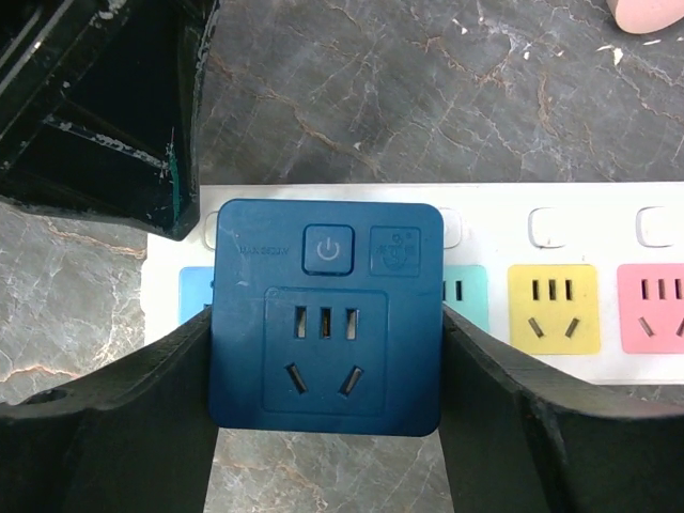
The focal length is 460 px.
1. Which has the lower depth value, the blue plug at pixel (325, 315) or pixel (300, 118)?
blue plug at pixel (325, 315)
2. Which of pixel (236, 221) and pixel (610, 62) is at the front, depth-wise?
pixel (236, 221)
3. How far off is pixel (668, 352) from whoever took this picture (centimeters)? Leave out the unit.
17
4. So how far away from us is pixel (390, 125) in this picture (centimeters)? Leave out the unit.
21
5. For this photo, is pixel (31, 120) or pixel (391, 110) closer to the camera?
pixel (31, 120)
